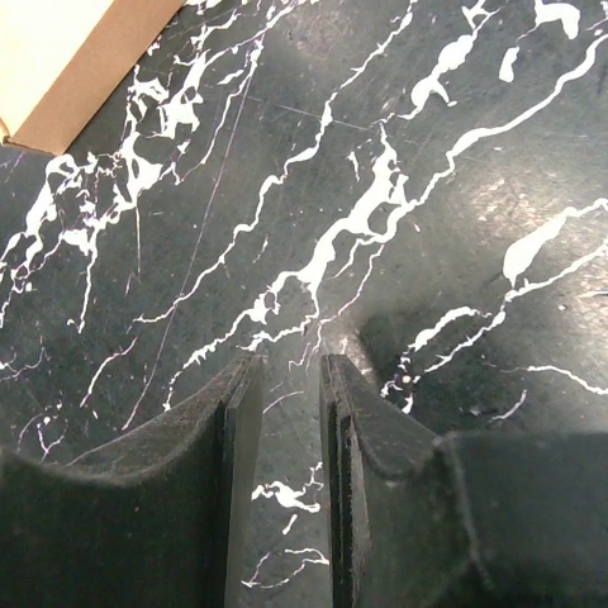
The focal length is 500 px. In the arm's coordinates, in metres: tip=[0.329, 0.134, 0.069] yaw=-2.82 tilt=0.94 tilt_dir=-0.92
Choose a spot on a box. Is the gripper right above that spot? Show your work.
Box: pixel (39, 63)
Going straight down, the gripper lands at: (347, 349)
Offset right in the picture ≈ -0.130 m
Offset up in the picture ≈ 0.123 m
Picture right, in the arm's axes = (cos(yaw), sin(yaw)) = (cos(-2.82), sin(-2.82)) = (-0.949, -0.316)
Picture up, in the arm's axes = (-sin(yaw), cos(yaw)) = (0.316, -0.949)
Move = offset right × picture right + offset up × picture up = -0.130 × (-0.949, -0.316) + 0.123 × (0.316, -0.949) = (0.162, -0.076) m
Goal = tip + move = (0.329, 0.134) + (0.162, -0.076) = (0.491, 0.058) m
Length of the move = √(0.162² + (-0.076)²) = 0.179 m
Lined up (within 0.02 m)? 0.179 ≥ 0.02, so no
